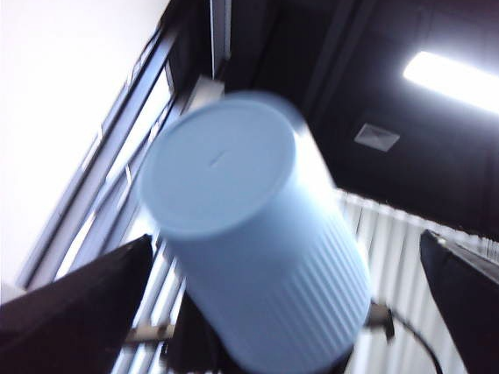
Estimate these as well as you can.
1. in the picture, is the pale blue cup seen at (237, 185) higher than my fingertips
Yes.
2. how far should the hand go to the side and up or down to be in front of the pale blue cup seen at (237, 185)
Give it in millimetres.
15 millimeters left / 25 millimeters up.
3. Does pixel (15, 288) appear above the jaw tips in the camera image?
No.
